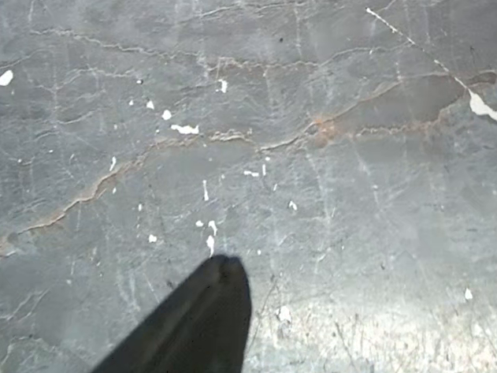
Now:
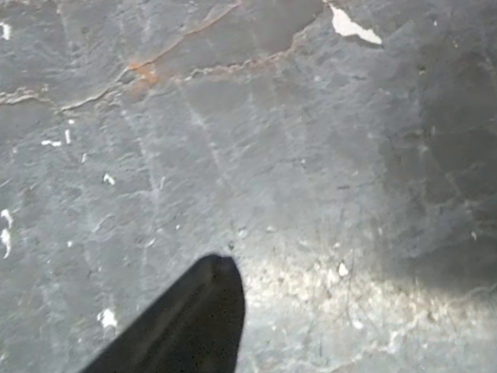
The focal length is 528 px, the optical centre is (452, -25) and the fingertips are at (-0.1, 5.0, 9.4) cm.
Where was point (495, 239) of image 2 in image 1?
out of view
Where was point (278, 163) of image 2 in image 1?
[423, 206]
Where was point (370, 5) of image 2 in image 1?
out of view
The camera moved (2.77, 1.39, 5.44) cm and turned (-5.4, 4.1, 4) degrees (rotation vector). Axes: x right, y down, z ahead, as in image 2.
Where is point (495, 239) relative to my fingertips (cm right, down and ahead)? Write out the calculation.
Match in image 1: out of view, so can't triangulate
Estimated depth ≈ 13.3 cm
Right of the camera ≈ 1.1 cm
Down from the camera ≈ 6.2 cm
From the fingertips = (right, down, depth) − fingertips = (1.1, 6.2, 13.3) − (-0.1, 5.0, 9.4) = (1.2, 1.2, 3.9) cm
If I closed now, would that point be between the fingertips? no
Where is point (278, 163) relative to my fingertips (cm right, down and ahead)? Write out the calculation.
Match in image 1: (423, 206)
Lens distortion: small
With the camera's turn undone = (423, 206) rotated by (5.4, -4.1, -4) degrees = (401, 153)
Shift in x = 401 − 278 = 123 px
Pixels from centre = 401 − 452 = -51 px
Depth = (focal length × move right − pixels from centre × move ahead) ÷ shift = (528 × 2.77 − (-51) × 5.44) ÷ 123 = (1462.56 − (-277.44)) ÷ 123 = 1740 ÷ 123 = 14.1 cm
Right of the camera ≈ -4.7 cm
Down from the camera ≈ 4.7 cm
From the fingertips = (right, down, depth) − fingertips = (-4.7, 4.7, 14.1) − (-0.1, 5.0, 9.4) = (-4.6, -0.3, 4.7) cm
If I closed now, would that point be between the fingertips? no
